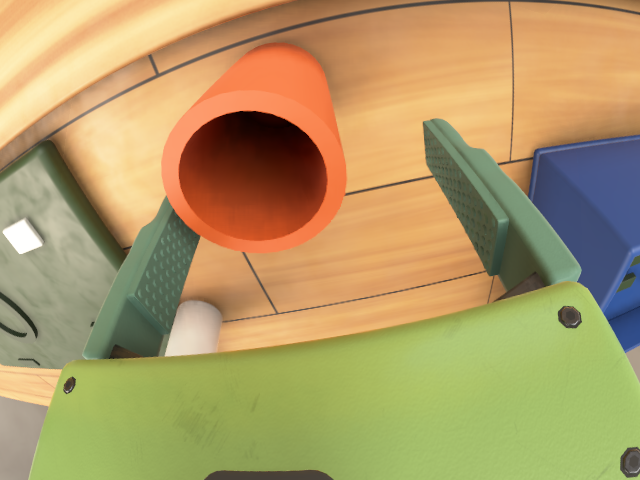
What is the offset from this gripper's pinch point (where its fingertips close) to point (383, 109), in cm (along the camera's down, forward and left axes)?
(-5.1, 5.2, -4.5)

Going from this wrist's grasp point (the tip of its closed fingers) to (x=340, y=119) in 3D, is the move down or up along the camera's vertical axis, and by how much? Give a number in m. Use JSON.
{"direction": "up", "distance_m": 0.044}

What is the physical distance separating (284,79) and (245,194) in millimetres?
55

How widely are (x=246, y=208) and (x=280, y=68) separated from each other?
0.056 meters

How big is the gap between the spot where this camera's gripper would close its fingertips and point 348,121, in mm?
76

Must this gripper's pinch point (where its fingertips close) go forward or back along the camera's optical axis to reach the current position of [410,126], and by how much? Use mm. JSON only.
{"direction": "forward", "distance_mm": 60}

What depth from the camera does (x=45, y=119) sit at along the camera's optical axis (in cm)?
17.7

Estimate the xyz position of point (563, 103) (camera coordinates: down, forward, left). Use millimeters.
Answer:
(-101, 185, -180)

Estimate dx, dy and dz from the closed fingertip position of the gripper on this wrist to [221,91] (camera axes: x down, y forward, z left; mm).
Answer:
(-11, -58, 22)

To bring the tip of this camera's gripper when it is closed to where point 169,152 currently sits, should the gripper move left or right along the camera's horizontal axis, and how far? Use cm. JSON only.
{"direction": "left", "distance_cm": 4.1}

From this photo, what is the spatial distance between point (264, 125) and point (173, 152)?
0.372ft

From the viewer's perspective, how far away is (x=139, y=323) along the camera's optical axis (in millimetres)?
94

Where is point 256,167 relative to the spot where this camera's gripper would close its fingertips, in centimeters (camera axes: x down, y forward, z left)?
(-0.4, 1.4, 2.5)

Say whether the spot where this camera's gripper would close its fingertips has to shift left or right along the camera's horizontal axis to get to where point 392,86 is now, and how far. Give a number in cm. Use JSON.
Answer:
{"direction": "right", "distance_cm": 5.0}

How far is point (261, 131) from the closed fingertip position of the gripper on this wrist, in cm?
6.5

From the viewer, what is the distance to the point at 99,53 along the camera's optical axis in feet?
0.453

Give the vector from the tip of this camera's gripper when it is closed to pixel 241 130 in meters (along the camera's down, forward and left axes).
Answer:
(-0.029, 0.031, 0.038)

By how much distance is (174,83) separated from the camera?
17.6 cm

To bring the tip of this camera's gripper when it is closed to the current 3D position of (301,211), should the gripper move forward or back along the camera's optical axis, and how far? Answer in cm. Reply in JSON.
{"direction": "back", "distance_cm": 2.1}

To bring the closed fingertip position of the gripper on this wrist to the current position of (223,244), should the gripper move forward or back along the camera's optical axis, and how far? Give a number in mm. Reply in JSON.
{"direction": "back", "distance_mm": 25}
